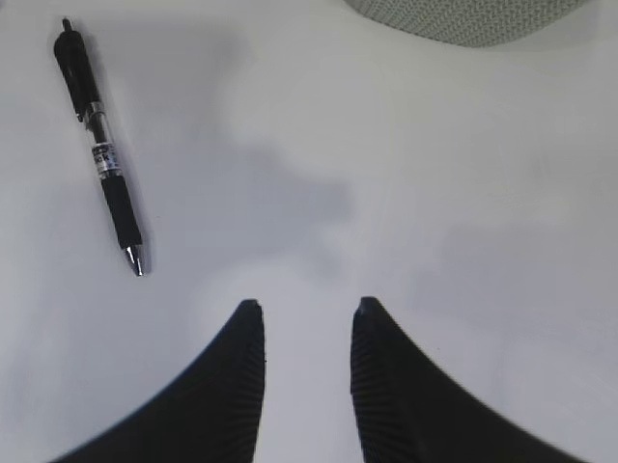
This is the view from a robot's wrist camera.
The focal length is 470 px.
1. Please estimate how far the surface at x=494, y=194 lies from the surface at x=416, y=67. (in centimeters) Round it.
9 cm.
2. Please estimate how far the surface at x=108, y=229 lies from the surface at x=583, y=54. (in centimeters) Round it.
32 cm.
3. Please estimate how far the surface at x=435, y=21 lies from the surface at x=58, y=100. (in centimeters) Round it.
22 cm.
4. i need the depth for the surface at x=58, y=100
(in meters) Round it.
0.26 m.
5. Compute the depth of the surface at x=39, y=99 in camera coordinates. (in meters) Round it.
0.26 m.
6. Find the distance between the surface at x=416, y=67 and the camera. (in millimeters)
302 mm.
